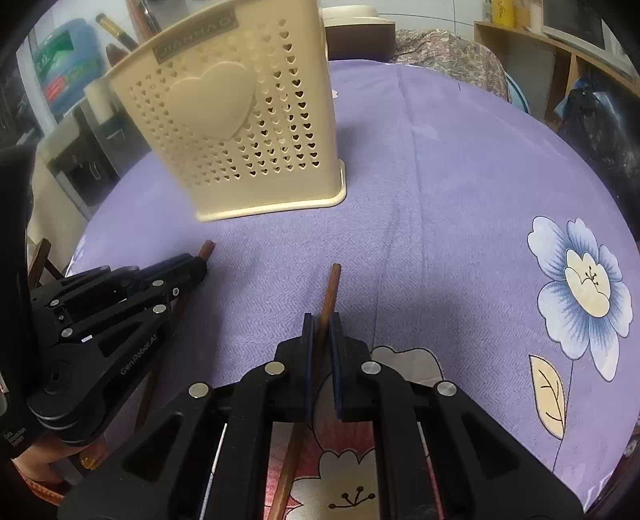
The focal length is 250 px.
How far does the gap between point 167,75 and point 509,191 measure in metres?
0.265

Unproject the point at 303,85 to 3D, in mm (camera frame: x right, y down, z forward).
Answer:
(-9, -91, 106)

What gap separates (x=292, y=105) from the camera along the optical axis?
117 millimetres

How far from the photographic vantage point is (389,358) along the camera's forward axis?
0.374ft

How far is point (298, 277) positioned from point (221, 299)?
5.4 centimetres

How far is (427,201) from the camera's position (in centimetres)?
16.9

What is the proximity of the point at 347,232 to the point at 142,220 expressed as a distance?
0.764ft

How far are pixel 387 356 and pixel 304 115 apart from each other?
14.0cm

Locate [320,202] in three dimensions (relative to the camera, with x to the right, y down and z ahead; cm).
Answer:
(0.0, -4.1, 18.0)

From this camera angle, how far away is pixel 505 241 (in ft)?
0.451

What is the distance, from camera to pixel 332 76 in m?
0.383

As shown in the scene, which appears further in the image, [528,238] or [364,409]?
[528,238]

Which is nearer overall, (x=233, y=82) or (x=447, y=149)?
(x=233, y=82)

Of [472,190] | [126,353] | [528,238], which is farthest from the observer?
[472,190]

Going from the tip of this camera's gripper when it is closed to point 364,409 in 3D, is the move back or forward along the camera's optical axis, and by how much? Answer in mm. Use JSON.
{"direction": "back", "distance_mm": 65}

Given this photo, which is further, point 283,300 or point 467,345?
point 283,300

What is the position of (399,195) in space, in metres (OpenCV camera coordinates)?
(0.059, -0.048, 0.176)

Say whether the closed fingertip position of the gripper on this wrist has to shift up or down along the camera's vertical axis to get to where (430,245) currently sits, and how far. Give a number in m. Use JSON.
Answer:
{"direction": "up", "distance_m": 0.045}

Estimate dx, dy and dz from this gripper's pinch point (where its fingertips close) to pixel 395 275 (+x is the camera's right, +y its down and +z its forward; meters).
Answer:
(0.043, -0.027, 0.011)

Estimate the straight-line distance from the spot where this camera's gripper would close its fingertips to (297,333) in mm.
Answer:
15

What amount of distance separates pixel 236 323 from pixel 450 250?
0.463ft

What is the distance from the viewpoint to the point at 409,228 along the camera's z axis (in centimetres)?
15.7

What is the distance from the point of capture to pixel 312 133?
0.134 m

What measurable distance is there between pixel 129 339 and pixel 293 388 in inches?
2.66

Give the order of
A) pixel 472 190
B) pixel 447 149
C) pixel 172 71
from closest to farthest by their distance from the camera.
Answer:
1. pixel 172 71
2. pixel 472 190
3. pixel 447 149

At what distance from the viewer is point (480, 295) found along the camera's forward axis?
12.2cm

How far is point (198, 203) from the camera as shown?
7.35 inches
